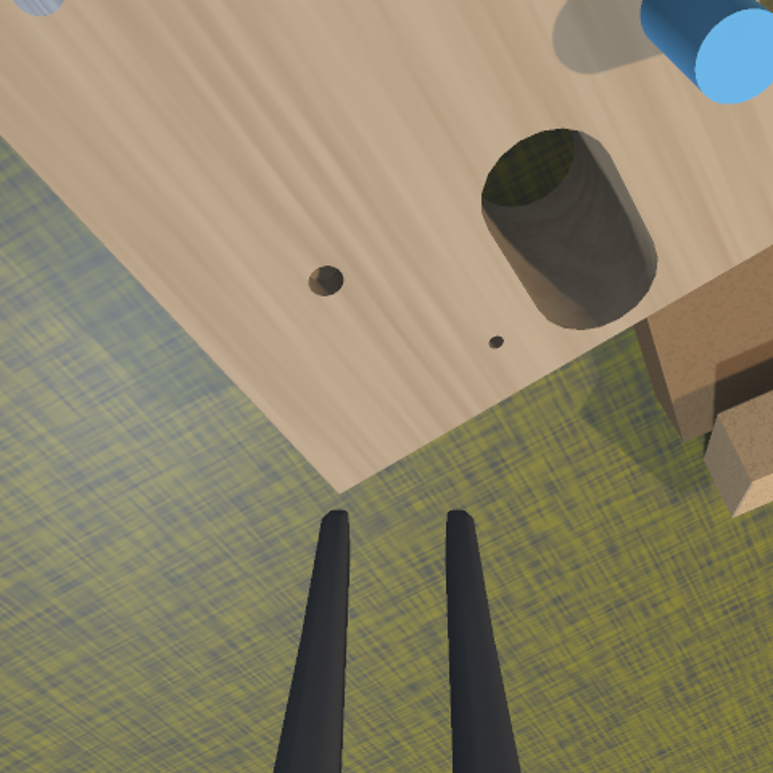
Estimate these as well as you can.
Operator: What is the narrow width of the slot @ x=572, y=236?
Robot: Roughly 4 cm.
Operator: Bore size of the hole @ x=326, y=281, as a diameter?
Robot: Roughly 1 cm.
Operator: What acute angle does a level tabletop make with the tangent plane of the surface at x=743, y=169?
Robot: Roughly 0 degrees.
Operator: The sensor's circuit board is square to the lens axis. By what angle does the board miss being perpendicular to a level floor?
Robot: Roughly 50 degrees.
